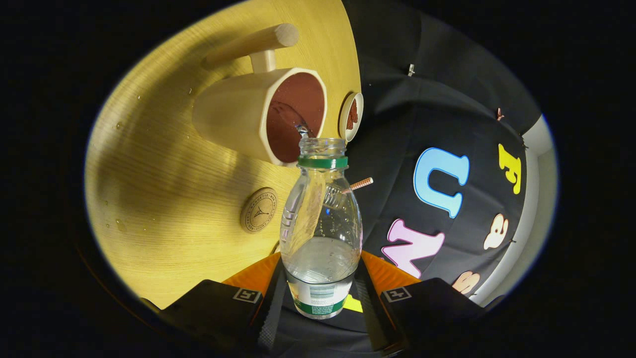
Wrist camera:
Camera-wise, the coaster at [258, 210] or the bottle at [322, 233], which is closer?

Closer: the bottle

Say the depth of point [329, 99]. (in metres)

About 0.373 m from the camera.

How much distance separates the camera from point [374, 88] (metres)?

Approximately 0.719 m.

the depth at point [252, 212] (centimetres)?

I'd say 23.0 cm.

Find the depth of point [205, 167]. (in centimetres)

That's 14.3 cm.

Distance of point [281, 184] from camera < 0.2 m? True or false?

false

